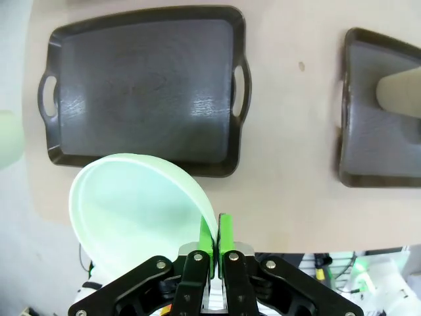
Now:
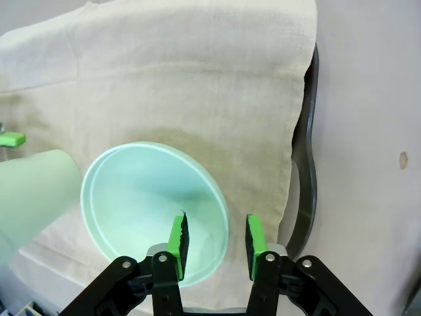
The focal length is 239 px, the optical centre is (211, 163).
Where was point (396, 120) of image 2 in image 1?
[292, 47]
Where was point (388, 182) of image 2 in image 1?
[295, 78]
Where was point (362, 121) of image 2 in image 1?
[273, 49]
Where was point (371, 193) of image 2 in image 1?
[286, 83]
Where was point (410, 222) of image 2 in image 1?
[318, 102]
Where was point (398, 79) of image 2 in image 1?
[291, 28]
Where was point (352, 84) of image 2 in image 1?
[266, 33]
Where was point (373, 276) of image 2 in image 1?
[306, 139]
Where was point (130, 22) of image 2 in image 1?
[161, 11]
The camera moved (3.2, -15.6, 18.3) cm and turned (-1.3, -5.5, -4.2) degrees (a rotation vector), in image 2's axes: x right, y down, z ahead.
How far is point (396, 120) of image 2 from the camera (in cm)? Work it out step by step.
Match in image 1: (292, 47)
Lens distortion: too large to triangulate
Estimated depth ≈ 15.4 cm
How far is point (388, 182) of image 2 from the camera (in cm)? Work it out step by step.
Match in image 1: (295, 78)
Lens distortion: too large to triangulate
Estimated depth ≈ 16.8 cm
